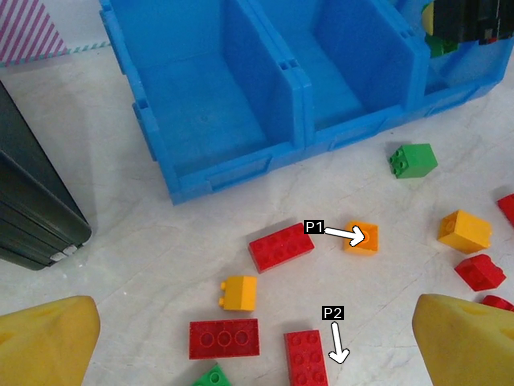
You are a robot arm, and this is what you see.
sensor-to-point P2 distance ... 30.9 cm
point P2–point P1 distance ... 12.7 cm
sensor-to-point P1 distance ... 35.0 cm
